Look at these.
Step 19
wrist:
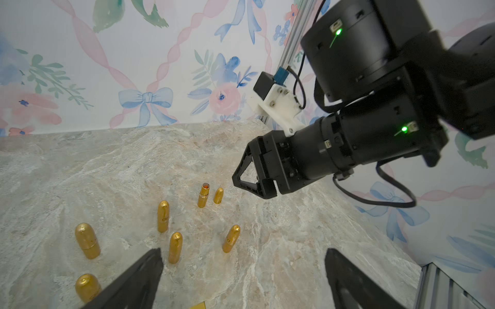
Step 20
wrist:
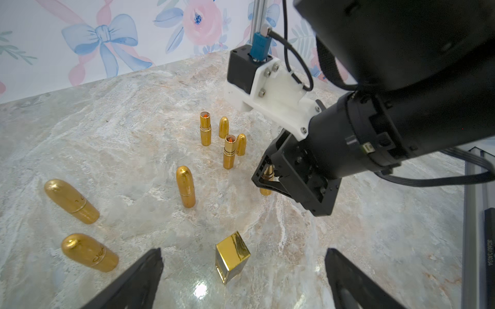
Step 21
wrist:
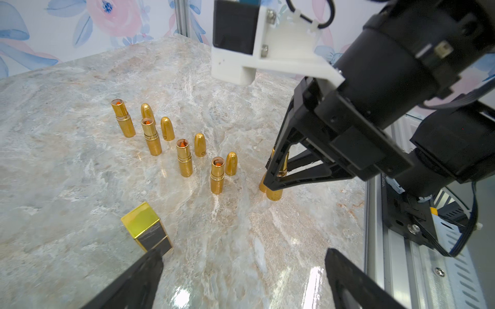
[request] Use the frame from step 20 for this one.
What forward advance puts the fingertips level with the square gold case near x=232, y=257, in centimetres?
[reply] The square gold case near x=232, y=257 is 3.2 cm ahead.
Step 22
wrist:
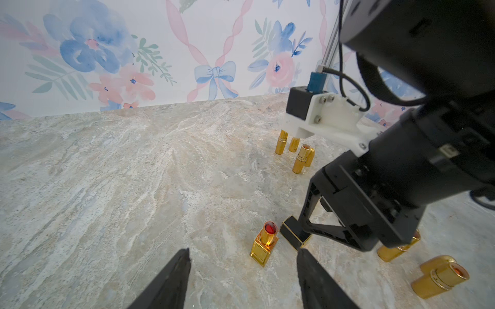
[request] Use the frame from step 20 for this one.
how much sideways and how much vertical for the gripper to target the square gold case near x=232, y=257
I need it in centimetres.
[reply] 0.9 cm left and 4.8 cm down in the end effector's frame.
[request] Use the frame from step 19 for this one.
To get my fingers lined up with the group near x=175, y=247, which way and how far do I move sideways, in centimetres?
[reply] 10.4 cm left or so.
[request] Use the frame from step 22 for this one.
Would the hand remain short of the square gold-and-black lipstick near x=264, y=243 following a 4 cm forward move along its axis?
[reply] yes
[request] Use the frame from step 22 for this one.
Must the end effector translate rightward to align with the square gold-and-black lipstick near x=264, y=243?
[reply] yes
